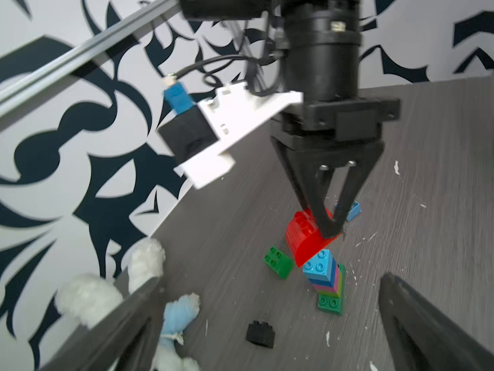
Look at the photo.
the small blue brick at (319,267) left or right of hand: right
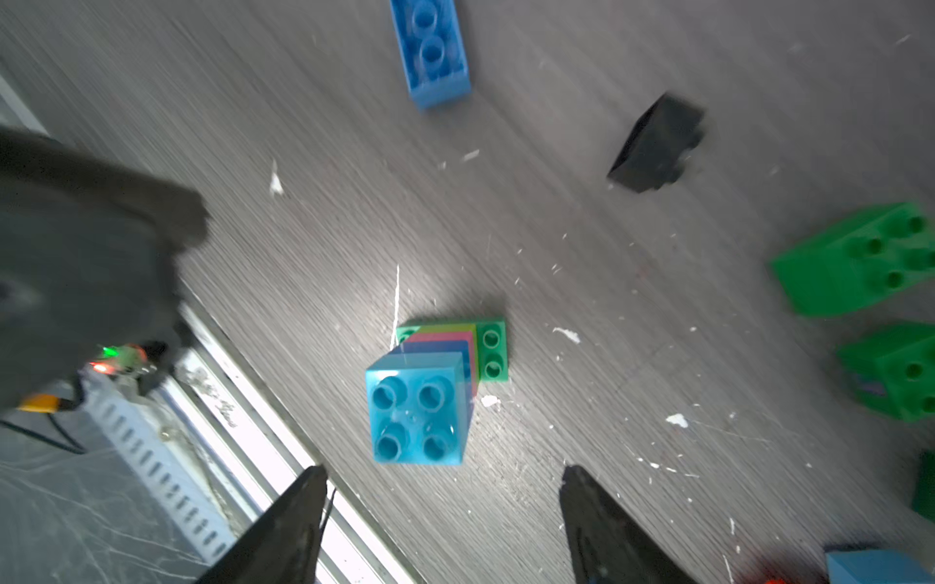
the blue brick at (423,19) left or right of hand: left
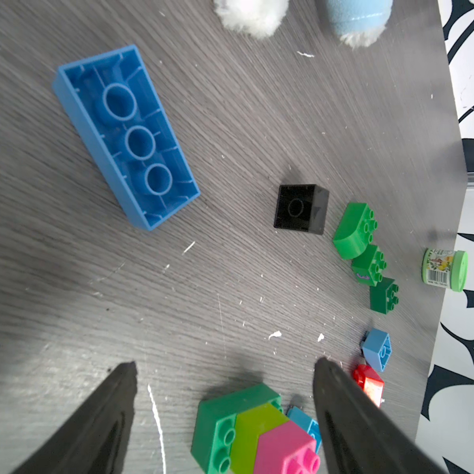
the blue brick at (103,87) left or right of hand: left
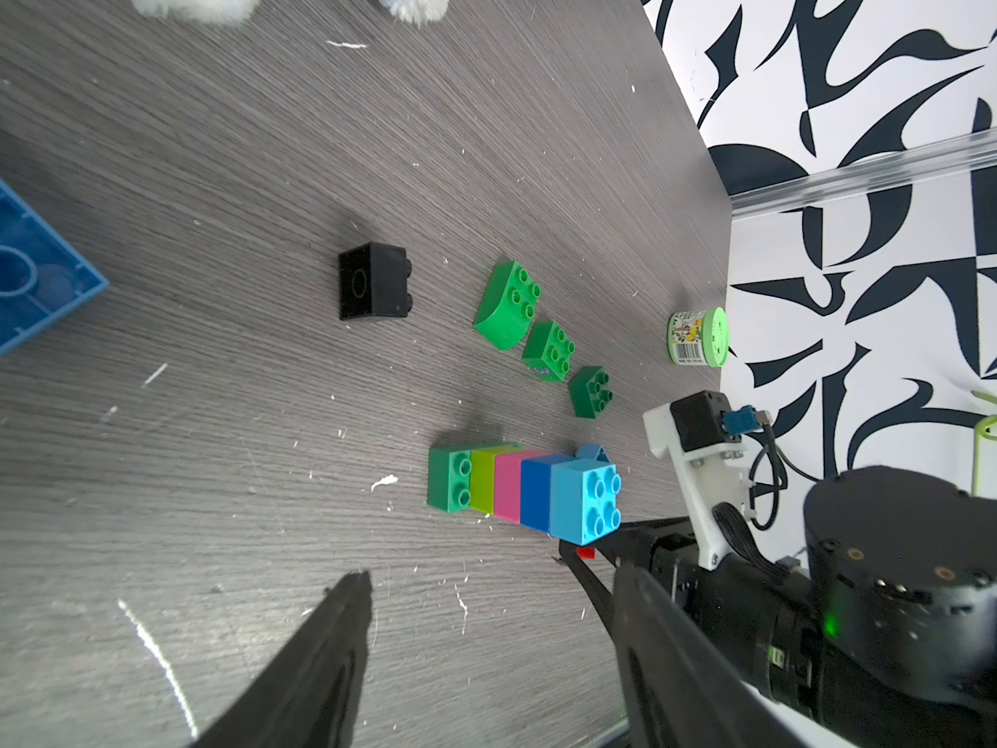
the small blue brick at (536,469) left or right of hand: right
